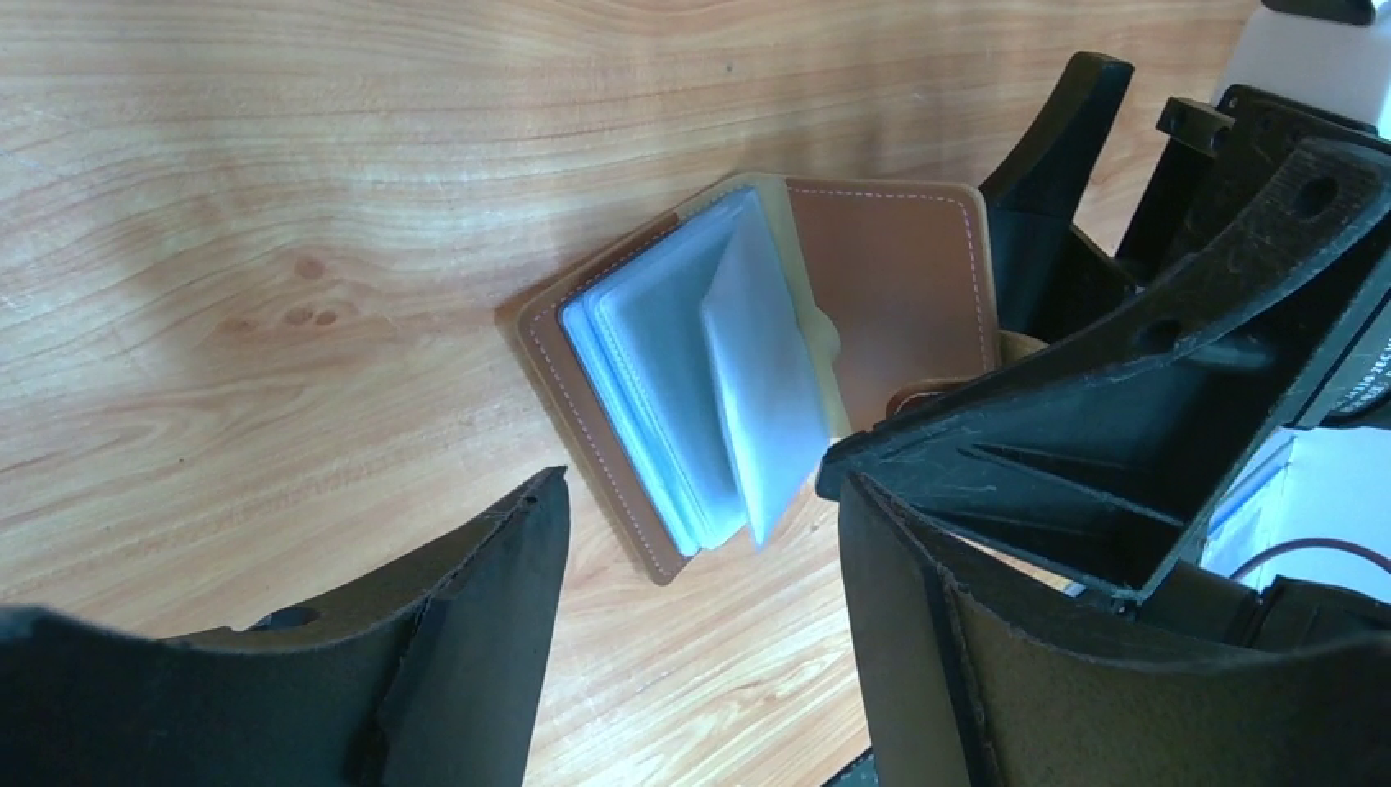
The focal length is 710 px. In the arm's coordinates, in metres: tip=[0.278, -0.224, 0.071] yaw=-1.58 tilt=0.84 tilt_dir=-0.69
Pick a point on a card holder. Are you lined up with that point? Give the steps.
Card holder: pixel (727, 343)
Going straight down, the gripper lands at: (578, 415)
Gap right in the picture ≈ 0.038 m
Gap up in the picture ≈ 0.019 m
Picture right, in the arm's axes = (cos(yaw), sin(yaw)) = (cos(-1.58), sin(-1.58)) = (-0.009, -1.000)
Picture up, in the arm's axes = (-sin(yaw), cos(yaw)) = (1.000, -0.009)
Move = gap right · picture right + gap up · picture up = 0.038 · (-0.009, -1.000) + 0.019 · (1.000, -0.009) = (0.019, -0.038) m
New position = tip + move = (0.278, -0.224) + (0.019, -0.038) = (0.297, -0.262) m
Length of the move = √(0.019² + (-0.038)²) = 0.042 m
Lined up (within 0.02 m)? 0.042 ≥ 0.02, so no
